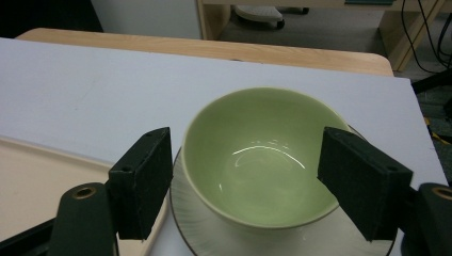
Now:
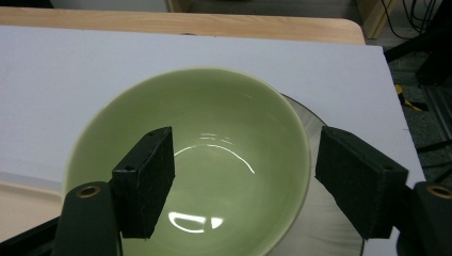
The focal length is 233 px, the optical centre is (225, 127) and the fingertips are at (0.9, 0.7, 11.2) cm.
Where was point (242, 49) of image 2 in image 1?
[285, 75]
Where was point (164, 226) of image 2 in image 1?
[233, 205]
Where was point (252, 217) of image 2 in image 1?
[303, 203]
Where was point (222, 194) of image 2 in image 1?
[278, 185]
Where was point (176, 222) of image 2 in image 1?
[242, 203]
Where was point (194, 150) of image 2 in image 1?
[254, 151]
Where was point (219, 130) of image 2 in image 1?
[277, 136]
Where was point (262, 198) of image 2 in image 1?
[312, 190]
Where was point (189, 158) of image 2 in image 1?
[250, 156]
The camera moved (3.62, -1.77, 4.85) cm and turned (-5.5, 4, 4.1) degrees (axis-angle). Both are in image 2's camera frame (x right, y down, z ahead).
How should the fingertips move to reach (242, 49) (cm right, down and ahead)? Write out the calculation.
Same point in image 1: (285, 75)
Lens distortion: small
Corrected for the turn = (285, 75) rotated by (5.5, -4, -4.1) degrees = (265, 48)
Shift in x = 265 − 242 = 23 px
Pixels from centre = 265 − 225 = 40 px
Depth = (focal length × move right − pixels from centre × move ahead) ÷ shift = (233 × 3.62 − 40 × 4.85) ÷ 23 = (843.46 − 194) ÷ 23 = 649.46 ÷ 23 = 28.2 cm
Right of the camera = (x − centre x) × depth ÷ focal length = (242 − 225) × 28.2 ÷ 233 = 2.1 cm
Down from the camera = (y − centre y) × depth ÷ focal length = (49 − 127) × 28.2 ÷ 233 = -9.4 cm
Offset = (right, down, depth) − fingertips = (2.1, -9.4, 28.2) − (0.9, 0.7, 11.2) = (1.2, -10.1, 17.0) cm
Between the fingers? no
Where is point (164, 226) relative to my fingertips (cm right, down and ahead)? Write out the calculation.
Same point in image 1: (233, 205)
Lens distortion: small
Corrected for the turn = (233, 205) rotated by (5.5, -4, -4.1) degrees = (221, 181)
Shift in x = 221 − 164 = 57 px
Pixels from centre = 221 − 225 = -4 px
Depth = (focal length × move right − pixels from centre × move ahead) ÷ shift = (233 × 3.62 − (-4) × 4.85) ÷ 57 = (843.46 − (-19.4)) ÷ 57 = 862.86 ÷ 57 = 15.1 cm
Right of the camera = (x − centre x) × depth ÷ focal length = (164 − 225) × 15.1 ÷ 233 = -4.0 cm
Down from the camera = (y − centre y) × depth ÷ focal length = (226 − 127) × 15.1 ÷ 233 = 6.4 cm
Offset = (right, down, depth) − fingertips = (-4.0, 6.4, 15.1) − (0.9, 0.7, 11.2) = (-4.9, 5.7, 3.9) cm
Between the fingers? no
